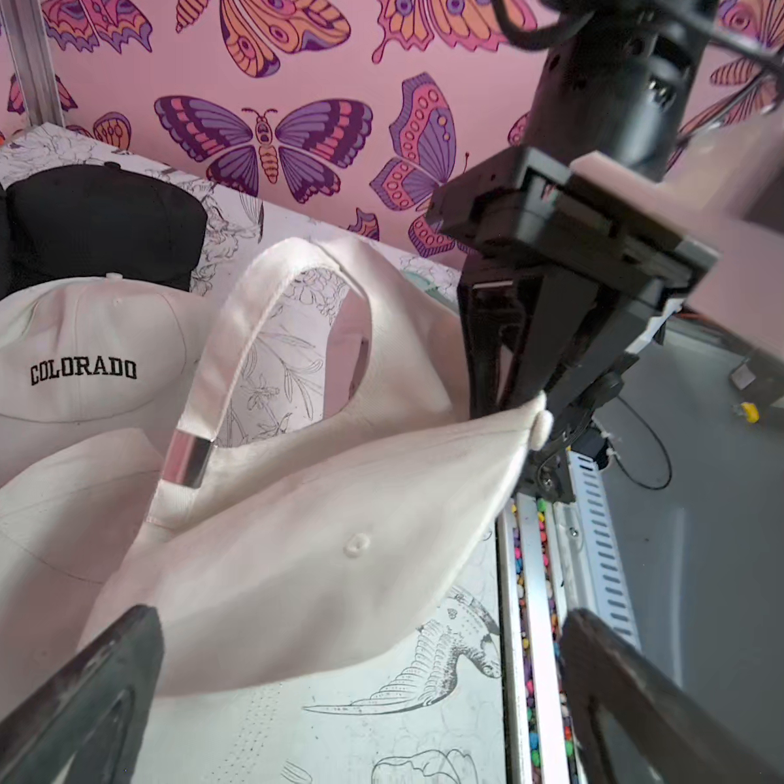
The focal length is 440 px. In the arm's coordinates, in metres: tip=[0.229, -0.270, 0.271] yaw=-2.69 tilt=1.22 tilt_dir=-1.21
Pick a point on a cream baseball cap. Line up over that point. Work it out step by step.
Cream baseball cap: pixel (72, 363)
Spot straight below the gripper: (268, 752)
Offset right in the picture ≈ -0.197 m
Offset up in the picture ≈ 0.229 m
Picture right, in the arm's axes = (cos(yaw), sin(yaw)) = (cos(-2.69), sin(-2.69)) = (-0.900, -0.436)
Picture up, in the arm's axes = (-sin(yaw), cos(yaw)) = (0.436, -0.900)
Move = offset right × picture right + offset up × picture up = -0.197 × (-0.900, -0.436) + 0.229 × (0.436, -0.900) = (0.277, -0.120) m
Goal = tip + move = (0.229, -0.270) + (0.277, -0.120) = (0.506, -0.390) m
Distance to move = √(0.277² + (-0.120)²) = 0.302 m
Lined up before moving (within 0.02 m)? 0.302 ≥ 0.02, so no
